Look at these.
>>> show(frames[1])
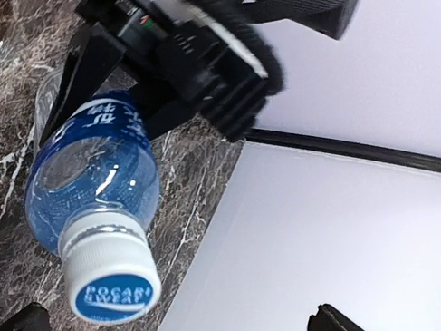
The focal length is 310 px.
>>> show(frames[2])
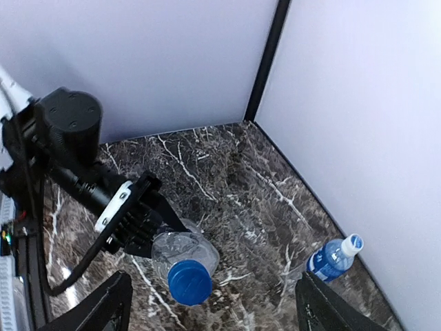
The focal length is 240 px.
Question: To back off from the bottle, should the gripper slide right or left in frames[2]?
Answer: left

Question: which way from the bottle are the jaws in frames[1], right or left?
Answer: right

